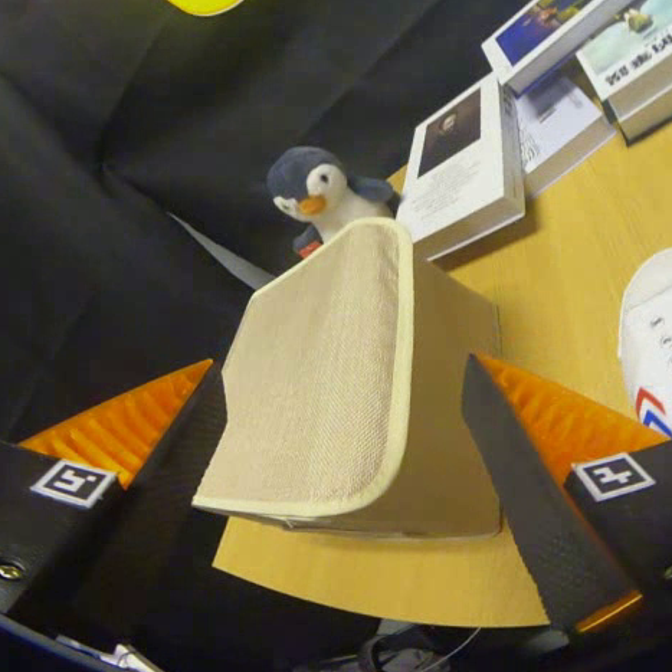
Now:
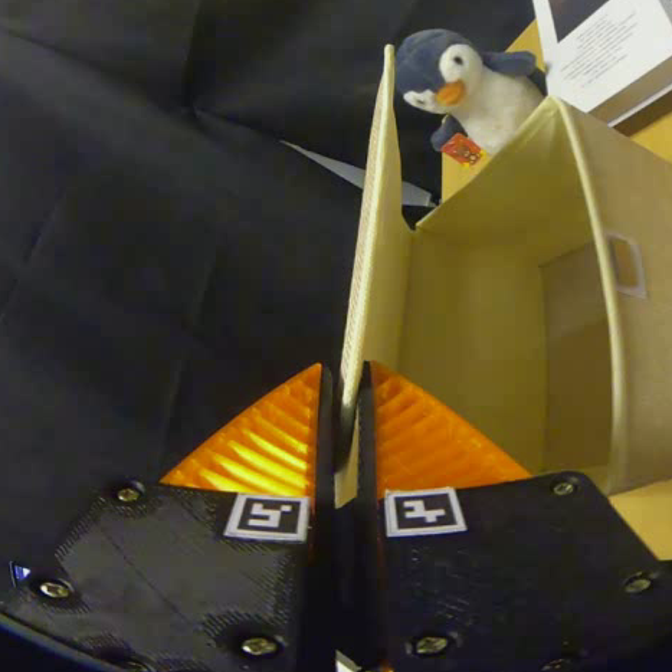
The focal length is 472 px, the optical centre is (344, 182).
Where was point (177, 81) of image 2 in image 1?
[95, 135]
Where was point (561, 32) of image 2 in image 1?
[423, 169]
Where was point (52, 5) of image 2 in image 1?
[11, 27]
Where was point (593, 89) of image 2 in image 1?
[428, 222]
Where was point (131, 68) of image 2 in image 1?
[58, 109]
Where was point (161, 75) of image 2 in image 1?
[82, 125]
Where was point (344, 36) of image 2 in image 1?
[248, 136]
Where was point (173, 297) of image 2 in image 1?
[32, 328]
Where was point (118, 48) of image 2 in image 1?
[53, 88]
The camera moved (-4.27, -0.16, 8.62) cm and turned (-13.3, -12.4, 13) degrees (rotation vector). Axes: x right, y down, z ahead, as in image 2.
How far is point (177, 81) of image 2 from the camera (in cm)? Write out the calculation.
Match in image 1: (95, 135)
Lens distortion: too large to triangulate
Depth by eye ≈ 106.6 cm
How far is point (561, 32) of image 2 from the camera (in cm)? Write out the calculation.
Match in image 1: (423, 169)
Lens distortion: too large to triangulate
Depth by eye ≈ 48.2 cm
